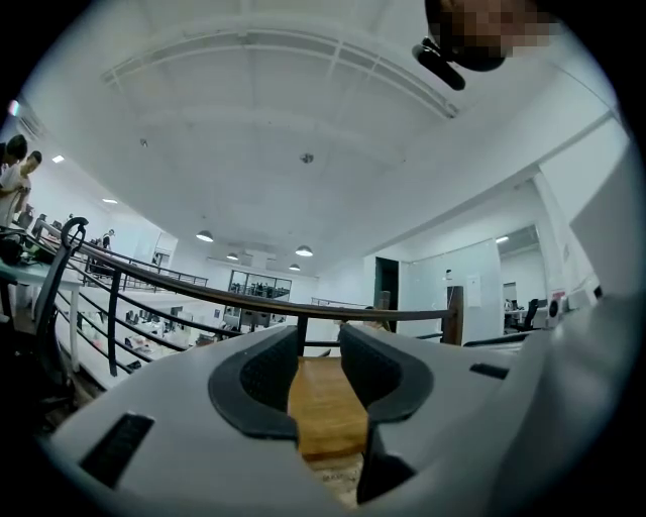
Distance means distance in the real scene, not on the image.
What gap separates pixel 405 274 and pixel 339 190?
2968mm

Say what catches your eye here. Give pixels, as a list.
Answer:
- tabletop (329, 405)

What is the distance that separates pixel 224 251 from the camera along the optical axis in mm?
5629

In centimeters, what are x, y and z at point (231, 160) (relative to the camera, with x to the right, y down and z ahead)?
(-180.8, -191.6, 247.1)

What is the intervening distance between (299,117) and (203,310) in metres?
7.592

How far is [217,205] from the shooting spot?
12.117 feet

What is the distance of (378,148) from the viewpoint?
85.44 inches

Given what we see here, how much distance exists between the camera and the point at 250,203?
3.719 metres

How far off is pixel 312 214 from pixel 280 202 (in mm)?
935

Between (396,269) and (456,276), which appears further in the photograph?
(396,269)

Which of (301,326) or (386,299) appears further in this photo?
(386,299)

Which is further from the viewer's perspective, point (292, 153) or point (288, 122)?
point (292, 153)

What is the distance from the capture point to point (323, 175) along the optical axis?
9.399 ft

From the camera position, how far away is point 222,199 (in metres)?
3.502

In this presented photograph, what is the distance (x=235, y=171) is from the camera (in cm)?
273.8

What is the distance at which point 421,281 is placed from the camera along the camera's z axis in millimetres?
3618

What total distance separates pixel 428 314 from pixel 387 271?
334.1cm

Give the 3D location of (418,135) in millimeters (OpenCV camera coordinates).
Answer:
(1509, -1892, 1778)
